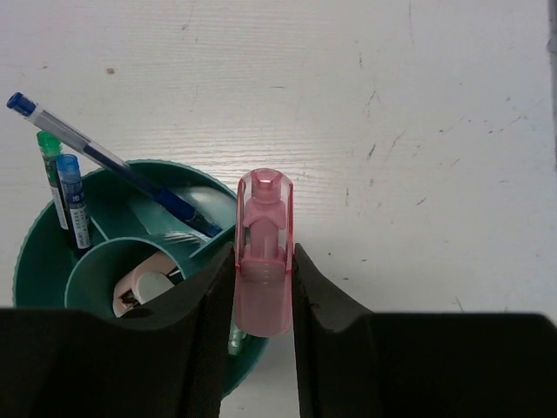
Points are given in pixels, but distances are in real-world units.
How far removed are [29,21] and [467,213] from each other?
41.3 centimetres

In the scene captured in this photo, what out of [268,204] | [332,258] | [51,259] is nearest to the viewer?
[268,204]

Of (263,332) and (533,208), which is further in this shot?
(533,208)

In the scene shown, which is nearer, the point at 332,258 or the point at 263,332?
the point at 263,332

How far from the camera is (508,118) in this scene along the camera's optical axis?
0.298m

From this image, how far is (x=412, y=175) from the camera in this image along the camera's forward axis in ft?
0.964

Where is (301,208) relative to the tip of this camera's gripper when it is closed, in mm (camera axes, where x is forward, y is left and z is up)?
(140, -26, 21)

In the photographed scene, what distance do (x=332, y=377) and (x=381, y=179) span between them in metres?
0.257

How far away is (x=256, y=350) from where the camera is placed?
0.198m

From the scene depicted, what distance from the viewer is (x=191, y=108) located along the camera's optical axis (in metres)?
0.291

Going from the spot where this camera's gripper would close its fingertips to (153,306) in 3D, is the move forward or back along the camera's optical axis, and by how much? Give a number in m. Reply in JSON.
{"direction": "back", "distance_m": 0.067}

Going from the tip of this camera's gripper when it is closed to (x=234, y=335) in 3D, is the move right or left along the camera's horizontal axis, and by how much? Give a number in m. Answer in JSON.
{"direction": "left", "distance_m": 0.022}

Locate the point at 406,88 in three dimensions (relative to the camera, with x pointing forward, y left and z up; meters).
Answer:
(0.297, -0.112, 0.110)

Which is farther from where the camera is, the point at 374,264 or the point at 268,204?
the point at 374,264

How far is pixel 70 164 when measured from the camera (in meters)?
0.165

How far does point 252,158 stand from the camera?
29.0 centimetres

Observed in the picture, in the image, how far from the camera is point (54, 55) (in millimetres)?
289

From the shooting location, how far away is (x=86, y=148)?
17.1 centimetres

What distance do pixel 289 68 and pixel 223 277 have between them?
237 millimetres

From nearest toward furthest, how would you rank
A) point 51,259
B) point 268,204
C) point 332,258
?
point 268,204 < point 51,259 < point 332,258

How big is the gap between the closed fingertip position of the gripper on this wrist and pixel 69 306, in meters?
0.102

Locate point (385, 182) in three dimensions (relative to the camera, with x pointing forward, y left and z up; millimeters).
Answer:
(293, -92, 27)

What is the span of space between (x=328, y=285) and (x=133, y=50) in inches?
11.30

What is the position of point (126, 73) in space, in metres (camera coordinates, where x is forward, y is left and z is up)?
(0.290, 0.131, 0.121)

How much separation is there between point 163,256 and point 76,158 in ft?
0.264

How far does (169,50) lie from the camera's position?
29.2cm

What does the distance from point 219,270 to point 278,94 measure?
219 millimetres
